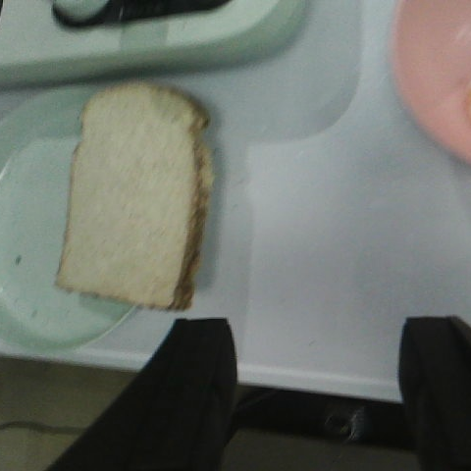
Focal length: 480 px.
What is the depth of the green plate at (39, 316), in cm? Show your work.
Actual size ≈ 17.9 cm
Opposite edges: (26, 102), (69, 348)
Size in pixels = √((69 - 26)² + (348 - 102)²) = 250 px
Depth = focal length · actual size / size in pixels = 480 · 17.9 / 250 = 34.4 cm
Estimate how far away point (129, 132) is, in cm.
30.4
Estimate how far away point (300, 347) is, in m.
0.275
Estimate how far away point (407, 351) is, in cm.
10.6
